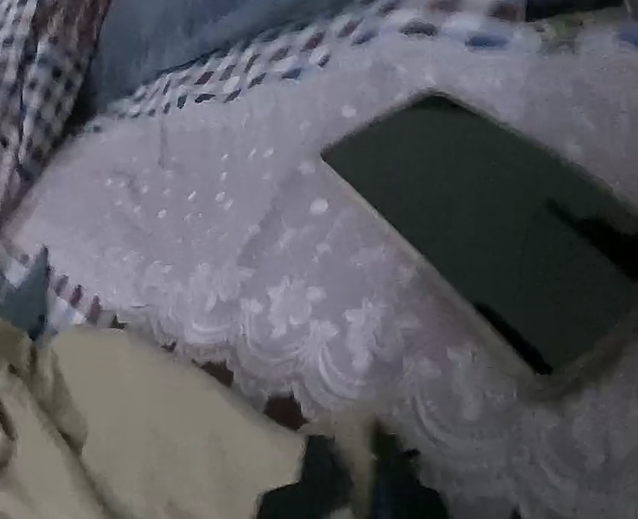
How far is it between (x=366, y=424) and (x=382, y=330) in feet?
0.12

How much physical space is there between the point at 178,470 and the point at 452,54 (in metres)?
0.27

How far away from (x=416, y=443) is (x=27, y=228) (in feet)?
2.13

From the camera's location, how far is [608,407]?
0.360ft

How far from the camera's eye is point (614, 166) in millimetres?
162

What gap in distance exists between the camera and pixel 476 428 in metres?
0.12

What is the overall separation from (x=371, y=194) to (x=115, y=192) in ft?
1.15

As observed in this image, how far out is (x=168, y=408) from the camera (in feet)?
0.58

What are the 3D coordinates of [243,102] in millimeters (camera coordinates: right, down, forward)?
(-71, -150, 421)

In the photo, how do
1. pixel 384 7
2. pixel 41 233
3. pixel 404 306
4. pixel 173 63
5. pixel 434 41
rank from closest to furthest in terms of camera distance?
1. pixel 404 306
2. pixel 434 41
3. pixel 384 7
4. pixel 41 233
5. pixel 173 63

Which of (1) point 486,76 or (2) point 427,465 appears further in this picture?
(1) point 486,76

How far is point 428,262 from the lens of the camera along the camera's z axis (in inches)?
6.49

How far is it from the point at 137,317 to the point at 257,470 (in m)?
0.18

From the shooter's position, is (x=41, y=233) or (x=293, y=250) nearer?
(x=293, y=250)

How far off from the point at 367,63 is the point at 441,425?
0.24m

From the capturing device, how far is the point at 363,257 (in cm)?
18.6

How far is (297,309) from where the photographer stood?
0.19 metres

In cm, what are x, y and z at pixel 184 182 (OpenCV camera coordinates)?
(-11.3, -6.7, 37.8)

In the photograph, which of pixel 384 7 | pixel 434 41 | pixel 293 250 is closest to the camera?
pixel 293 250

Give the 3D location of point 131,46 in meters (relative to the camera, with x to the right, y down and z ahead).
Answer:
(-0.331, -0.388, 0.720)

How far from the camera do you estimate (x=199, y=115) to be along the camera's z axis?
473 millimetres

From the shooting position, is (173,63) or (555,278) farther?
(173,63)

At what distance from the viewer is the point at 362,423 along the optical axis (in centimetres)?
13.4
